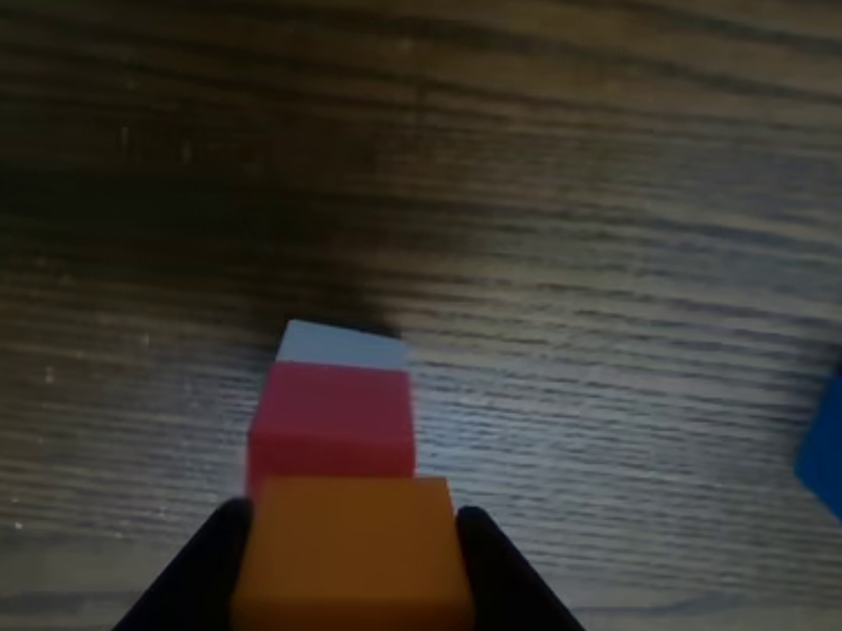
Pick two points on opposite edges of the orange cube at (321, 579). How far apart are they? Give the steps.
Physical size ≈ 2.5 cm
Edges: (238, 579), (465, 579)
Size in pixels = 465 - 238 = 227 px
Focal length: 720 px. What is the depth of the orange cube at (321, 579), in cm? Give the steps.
Depth = focal length * physical size / size in pixels = 720 * 2.5 / 227 = 7.9 cm
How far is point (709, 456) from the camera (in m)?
0.163
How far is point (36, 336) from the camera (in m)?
0.162
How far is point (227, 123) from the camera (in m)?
0.147
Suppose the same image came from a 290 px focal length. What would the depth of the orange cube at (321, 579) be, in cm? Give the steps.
Depth = focal length * physical size / size in pixels = 290 * 2.5 / 227 = 3.2 cm
